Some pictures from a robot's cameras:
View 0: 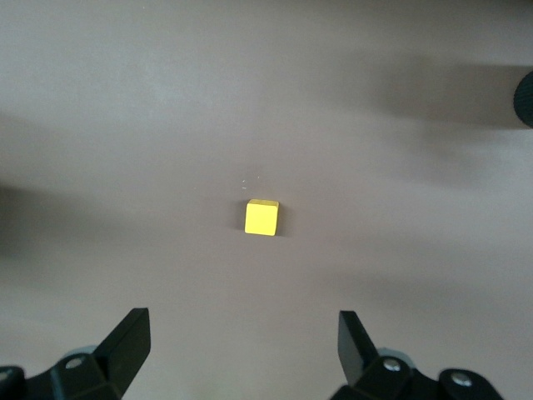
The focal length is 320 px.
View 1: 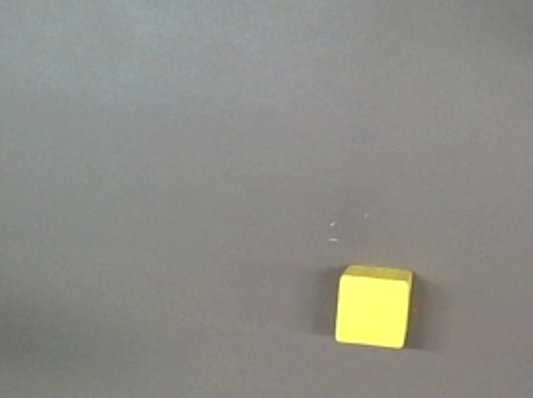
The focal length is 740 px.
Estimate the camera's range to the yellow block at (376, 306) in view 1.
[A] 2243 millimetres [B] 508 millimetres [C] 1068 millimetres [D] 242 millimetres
B
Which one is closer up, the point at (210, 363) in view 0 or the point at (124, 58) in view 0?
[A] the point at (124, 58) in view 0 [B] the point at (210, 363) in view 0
A
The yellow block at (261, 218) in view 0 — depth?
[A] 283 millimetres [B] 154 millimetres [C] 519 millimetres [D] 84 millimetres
C
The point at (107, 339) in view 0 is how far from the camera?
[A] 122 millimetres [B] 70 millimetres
A
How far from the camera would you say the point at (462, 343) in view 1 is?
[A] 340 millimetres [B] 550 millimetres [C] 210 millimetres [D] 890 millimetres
B
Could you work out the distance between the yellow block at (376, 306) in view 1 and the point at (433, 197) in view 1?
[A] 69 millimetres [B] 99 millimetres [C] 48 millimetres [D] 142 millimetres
B
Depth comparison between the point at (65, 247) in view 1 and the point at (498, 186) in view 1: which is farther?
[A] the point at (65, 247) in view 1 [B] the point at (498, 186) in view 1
A
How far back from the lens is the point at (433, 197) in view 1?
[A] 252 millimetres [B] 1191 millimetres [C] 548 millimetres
C
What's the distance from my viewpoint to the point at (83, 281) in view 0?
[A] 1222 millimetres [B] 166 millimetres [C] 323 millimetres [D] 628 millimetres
D
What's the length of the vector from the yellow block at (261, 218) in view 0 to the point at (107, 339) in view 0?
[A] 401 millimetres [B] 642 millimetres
A
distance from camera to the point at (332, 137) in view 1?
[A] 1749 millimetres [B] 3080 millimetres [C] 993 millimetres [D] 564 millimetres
D
